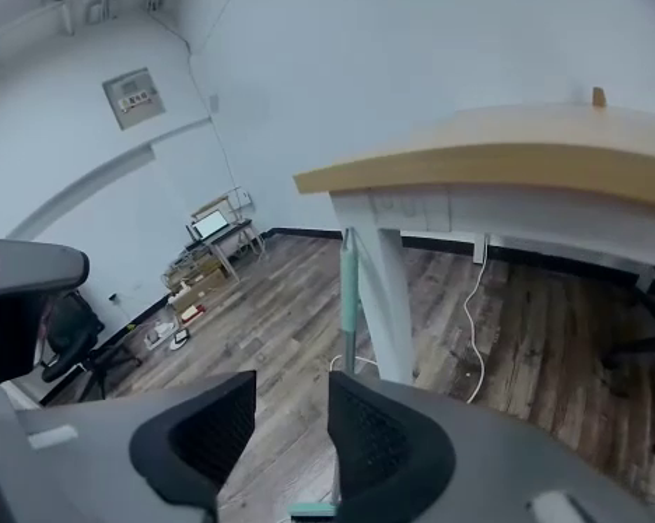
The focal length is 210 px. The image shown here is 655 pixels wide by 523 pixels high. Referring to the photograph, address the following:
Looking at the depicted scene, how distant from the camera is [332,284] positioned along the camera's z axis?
3.980 feet

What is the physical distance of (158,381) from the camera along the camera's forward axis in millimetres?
907

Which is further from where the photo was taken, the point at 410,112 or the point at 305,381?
the point at 410,112

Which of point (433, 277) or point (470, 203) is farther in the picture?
point (433, 277)

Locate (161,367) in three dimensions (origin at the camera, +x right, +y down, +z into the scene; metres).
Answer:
(-1.032, 0.670, 1.000)

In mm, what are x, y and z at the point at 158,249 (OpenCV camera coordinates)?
(-1595, -131, 1643)

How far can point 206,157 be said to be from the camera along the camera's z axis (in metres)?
1.784

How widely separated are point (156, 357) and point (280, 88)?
201.6cm

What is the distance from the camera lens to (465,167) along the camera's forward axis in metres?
0.114

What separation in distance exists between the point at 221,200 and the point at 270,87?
102.0cm

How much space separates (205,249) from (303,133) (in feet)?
4.238

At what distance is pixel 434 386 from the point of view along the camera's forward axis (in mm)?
599

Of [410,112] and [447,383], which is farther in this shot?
[410,112]

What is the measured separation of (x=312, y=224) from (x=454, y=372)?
1435 mm

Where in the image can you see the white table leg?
(389,295)

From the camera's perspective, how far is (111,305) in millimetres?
1364

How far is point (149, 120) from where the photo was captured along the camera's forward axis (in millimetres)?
1296

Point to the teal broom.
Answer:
(347, 292)

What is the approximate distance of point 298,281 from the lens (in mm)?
1343
